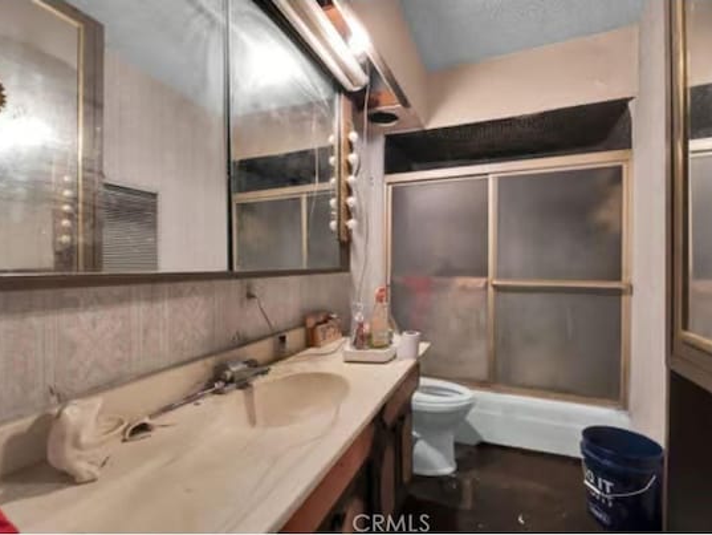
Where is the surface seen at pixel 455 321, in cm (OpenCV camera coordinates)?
(68, 36, 215)

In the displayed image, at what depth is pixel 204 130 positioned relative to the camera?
1.09 metres

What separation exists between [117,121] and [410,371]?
1.18 meters

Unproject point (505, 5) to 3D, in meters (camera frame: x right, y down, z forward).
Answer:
(0.70, -1.21, 1.47)

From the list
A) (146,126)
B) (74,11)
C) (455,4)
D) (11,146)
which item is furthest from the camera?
(455,4)

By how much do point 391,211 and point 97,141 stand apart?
5.74 ft

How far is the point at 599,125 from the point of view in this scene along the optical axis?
77.6 inches

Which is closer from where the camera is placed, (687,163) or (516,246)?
(687,163)

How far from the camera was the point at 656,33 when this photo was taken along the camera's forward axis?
4.42 ft

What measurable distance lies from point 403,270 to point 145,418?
1.74 m

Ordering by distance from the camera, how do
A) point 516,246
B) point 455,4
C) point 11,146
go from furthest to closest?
point 516,246
point 455,4
point 11,146

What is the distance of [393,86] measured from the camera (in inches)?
62.2

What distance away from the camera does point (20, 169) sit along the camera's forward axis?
0.66 m

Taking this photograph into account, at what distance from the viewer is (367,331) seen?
4.67 feet

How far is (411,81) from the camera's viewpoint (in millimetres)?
1726

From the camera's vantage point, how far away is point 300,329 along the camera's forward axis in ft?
4.92

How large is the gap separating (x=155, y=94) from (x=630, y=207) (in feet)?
7.18

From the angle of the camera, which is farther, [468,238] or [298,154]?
[468,238]

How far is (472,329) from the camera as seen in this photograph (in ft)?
6.88

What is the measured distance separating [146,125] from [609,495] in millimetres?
2036

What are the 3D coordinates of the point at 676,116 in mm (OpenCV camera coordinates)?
(719, -338, 686)

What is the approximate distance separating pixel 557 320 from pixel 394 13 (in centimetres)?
183

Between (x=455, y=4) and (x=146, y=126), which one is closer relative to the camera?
(x=146, y=126)
